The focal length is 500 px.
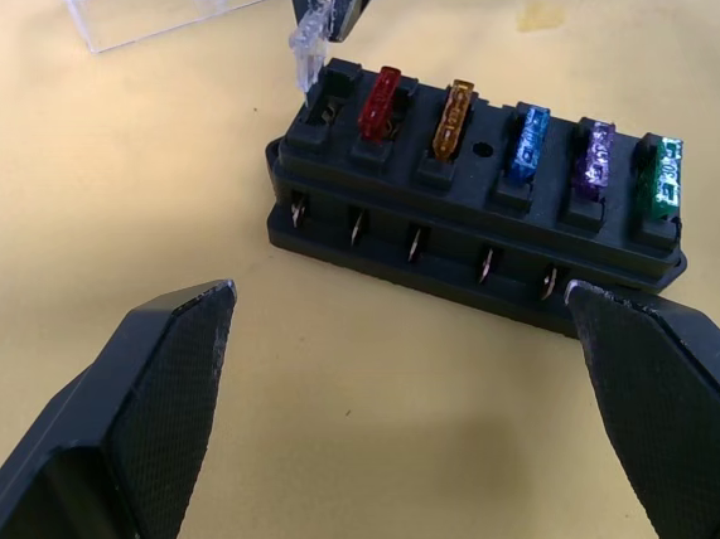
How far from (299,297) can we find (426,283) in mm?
33

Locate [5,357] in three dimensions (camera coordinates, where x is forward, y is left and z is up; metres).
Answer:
(0.121, 0.088, -0.022)

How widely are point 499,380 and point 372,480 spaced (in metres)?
0.038

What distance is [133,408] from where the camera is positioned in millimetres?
61

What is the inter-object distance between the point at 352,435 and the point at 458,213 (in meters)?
0.055

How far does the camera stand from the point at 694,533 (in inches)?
2.59

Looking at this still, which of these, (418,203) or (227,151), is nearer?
(418,203)

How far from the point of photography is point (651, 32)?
18.4 centimetres

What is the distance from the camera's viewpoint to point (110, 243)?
138 millimetres

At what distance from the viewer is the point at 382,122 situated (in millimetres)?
115

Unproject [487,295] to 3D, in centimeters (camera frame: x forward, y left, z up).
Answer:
(12.3, -3.1, -0.6)

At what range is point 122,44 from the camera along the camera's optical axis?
0.178 m

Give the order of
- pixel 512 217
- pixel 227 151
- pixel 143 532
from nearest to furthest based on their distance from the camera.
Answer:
pixel 143 532
pixel 512 217
pixel 227 151

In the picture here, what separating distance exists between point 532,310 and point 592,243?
2.3cm

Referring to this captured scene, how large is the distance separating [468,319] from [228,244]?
0.068m

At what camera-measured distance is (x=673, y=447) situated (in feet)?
0.227

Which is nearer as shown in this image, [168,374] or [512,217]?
[168,374]

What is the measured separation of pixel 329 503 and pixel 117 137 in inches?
5.03

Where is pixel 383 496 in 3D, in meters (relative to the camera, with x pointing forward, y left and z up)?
(0.105, -0.005, -0.048)

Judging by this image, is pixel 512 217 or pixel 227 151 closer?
pixel 512 217

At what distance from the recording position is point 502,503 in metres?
0.103

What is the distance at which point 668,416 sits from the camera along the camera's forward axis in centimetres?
7.0

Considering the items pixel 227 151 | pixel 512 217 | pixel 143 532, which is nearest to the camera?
pixel 143 532
